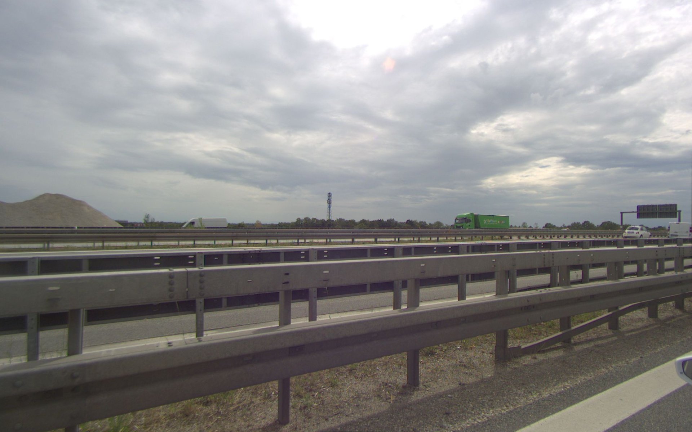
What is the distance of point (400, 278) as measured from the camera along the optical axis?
3.21m

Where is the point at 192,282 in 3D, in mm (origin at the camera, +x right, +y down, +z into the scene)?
(-3601, 1415, 8167)

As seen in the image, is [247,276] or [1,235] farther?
[1,235]

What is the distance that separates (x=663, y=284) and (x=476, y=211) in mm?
63720

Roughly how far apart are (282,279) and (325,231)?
14.1m

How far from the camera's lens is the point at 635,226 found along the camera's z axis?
38866 mm

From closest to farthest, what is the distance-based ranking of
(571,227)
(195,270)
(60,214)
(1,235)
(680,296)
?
(195,270) < (680,296) < (1,235) < (571,227) < (60,214)

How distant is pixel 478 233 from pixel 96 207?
240ft

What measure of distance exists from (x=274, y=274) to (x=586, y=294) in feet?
23.4

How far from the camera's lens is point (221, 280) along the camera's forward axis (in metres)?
8.43

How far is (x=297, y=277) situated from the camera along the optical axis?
360 inches

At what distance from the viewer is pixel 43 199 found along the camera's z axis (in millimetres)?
65384

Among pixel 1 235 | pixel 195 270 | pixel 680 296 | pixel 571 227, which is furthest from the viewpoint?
pixel 571 227

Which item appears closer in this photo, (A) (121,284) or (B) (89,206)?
(A) (121,284)

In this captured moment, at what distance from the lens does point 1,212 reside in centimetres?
6005

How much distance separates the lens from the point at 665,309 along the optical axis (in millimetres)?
6353

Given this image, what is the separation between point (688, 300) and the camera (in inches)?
279

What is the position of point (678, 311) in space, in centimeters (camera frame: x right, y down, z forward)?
(580, 157, 624)

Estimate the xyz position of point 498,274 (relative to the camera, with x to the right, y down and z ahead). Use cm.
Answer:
(172, 61, 407)

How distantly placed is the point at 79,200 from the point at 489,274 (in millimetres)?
83780

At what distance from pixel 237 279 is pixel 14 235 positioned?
43.2 feet

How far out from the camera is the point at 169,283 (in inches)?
311

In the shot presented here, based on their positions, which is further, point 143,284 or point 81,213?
point 81,213
